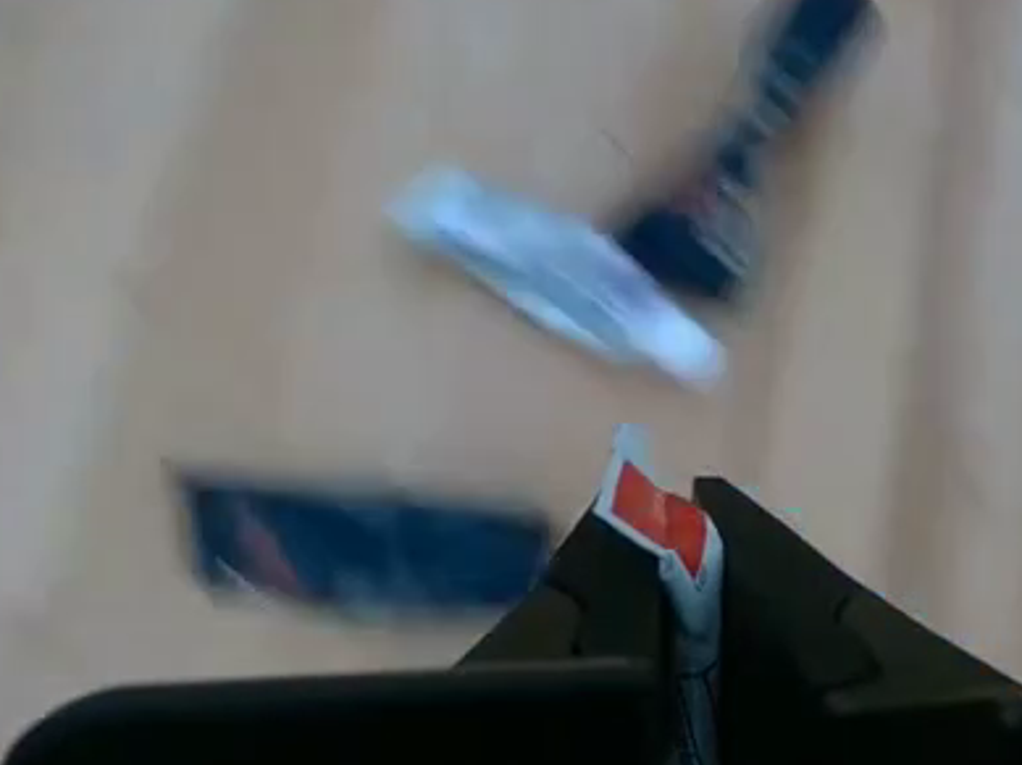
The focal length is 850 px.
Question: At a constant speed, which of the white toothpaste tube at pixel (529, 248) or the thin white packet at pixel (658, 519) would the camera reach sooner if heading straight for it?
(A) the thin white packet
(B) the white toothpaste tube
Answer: A

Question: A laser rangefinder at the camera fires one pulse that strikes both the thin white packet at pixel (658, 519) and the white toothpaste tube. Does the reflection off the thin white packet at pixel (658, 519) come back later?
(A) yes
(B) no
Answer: B

